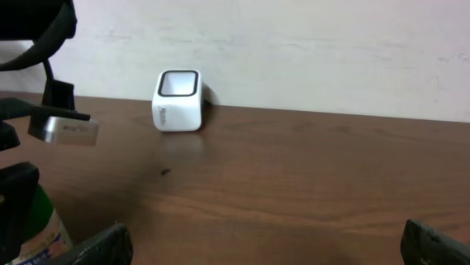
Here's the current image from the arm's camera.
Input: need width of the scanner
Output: 3.5 inches
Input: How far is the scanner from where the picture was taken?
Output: 18.8 inches
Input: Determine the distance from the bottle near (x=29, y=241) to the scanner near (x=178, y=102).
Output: 12.2 inches
